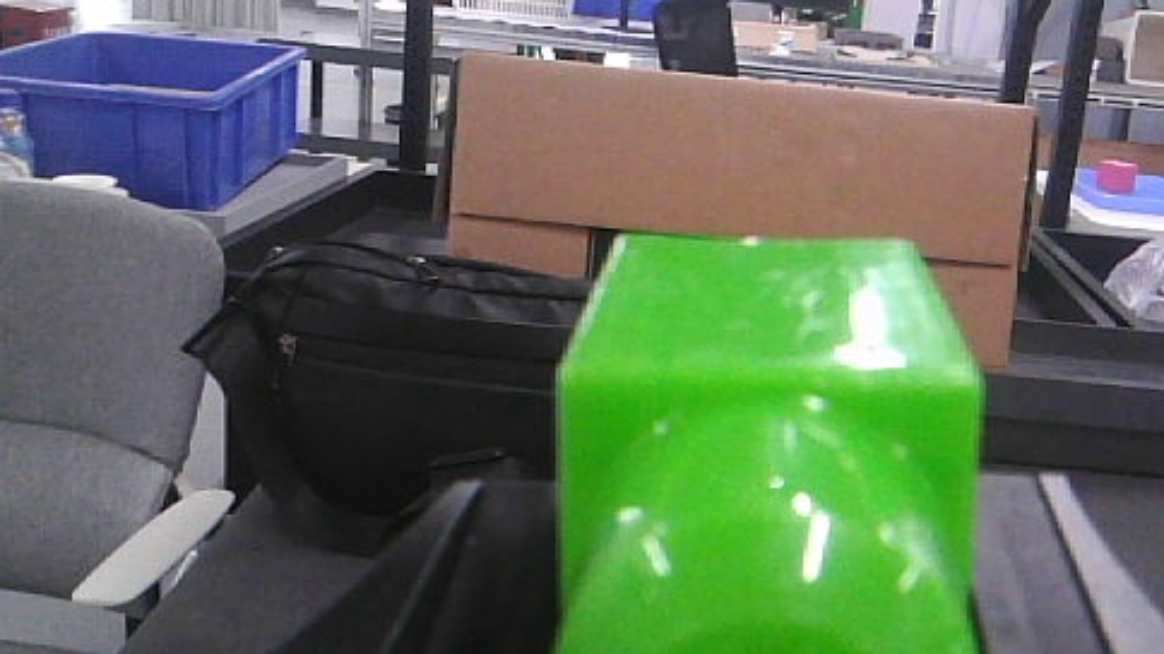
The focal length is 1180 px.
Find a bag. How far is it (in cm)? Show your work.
Pixel: (383, 373)
Edges: (349, 548), (397, 256)
Size in pixels = √((397 − 349)² + (548 − 256)²) = 296 px
True size ≈ 19.0 cm
Depth = focal length × true size ÷ size in pixels = 1180 × 19.0 ÷ 296 = 75.7 cm
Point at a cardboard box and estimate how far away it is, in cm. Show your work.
Pixel: (575, 152)
Edges: (453, 175), (1025, 238)
Size in pixels = √((1025 − 453)² + (238 − 175)²) = 575 px
True size ≈ 47.3 cm
Depth = focal length × true size ÷ size in pixels = 1180 × 47.3 ÷ 575 = 97.1 cm
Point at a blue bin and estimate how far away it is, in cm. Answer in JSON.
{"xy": [183, 116], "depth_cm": 148.4}
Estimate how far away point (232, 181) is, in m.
1.603
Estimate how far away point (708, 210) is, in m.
0.953
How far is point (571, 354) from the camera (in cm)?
8.8
